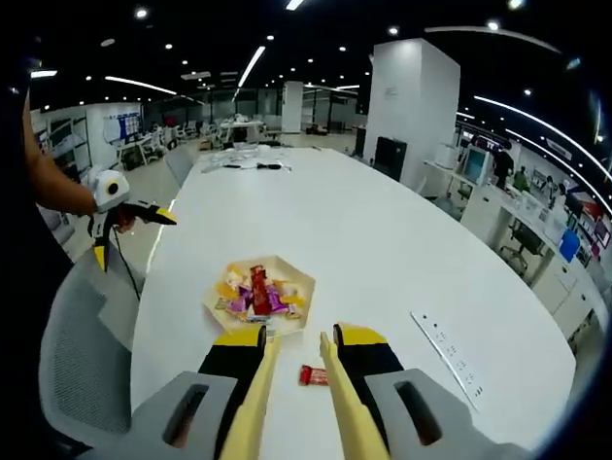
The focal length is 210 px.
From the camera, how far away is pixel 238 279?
1.330 ft

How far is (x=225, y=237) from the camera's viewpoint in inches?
22.12

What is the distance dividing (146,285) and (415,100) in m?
3.079

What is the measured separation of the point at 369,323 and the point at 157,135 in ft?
20.928

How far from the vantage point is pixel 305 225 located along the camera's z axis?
64.7 cm

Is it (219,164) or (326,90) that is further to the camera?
(326,90)

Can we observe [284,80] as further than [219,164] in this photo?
Yes

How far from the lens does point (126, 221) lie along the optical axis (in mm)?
312

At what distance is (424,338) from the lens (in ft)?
1.056

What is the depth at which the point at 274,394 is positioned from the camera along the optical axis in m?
0.236

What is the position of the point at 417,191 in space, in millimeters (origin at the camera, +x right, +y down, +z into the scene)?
(1582, -560, 2587)

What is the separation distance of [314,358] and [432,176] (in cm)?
288.4

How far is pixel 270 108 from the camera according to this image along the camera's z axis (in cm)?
558.8

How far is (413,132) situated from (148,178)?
5.045 metres

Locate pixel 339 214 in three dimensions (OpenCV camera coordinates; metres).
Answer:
(0.119, -0.056, 0.726)

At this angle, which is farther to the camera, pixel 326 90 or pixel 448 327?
pixel 326 90

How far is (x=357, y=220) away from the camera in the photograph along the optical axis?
0.699 metres

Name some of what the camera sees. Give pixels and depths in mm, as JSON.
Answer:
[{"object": "tray", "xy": [259, 290], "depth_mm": 378}, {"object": "loose red candy", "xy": [313, 375], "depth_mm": 260}]
